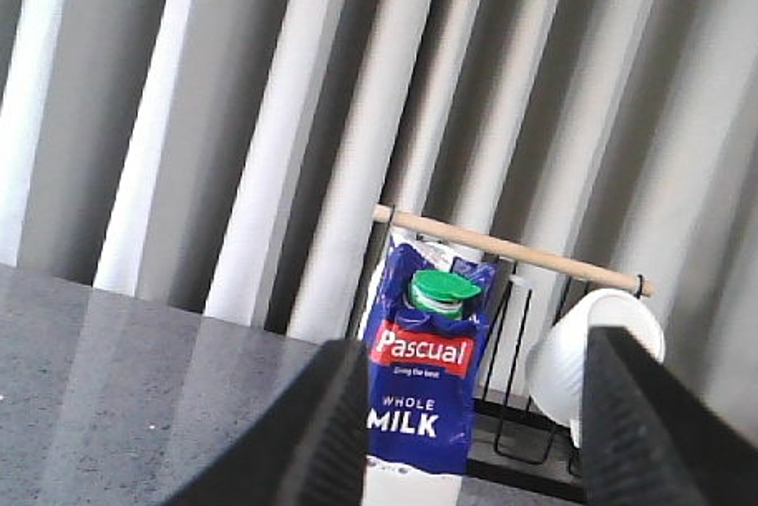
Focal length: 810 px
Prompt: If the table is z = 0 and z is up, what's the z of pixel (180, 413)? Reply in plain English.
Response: It's 0.0 cm up.

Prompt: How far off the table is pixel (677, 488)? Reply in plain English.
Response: It's 26.5 cm up.

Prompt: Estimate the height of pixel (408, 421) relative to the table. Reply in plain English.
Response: Its height is 13.0 cm.

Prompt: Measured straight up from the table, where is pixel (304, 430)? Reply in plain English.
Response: Its height is 25.6 cm.

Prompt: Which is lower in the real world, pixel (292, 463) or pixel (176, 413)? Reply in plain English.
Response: Pixel (176, 413) is lower.

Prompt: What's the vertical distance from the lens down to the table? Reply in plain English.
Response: The camera is at 29.8 cm.

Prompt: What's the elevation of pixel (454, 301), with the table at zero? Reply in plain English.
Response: It's 18.8 cm up.

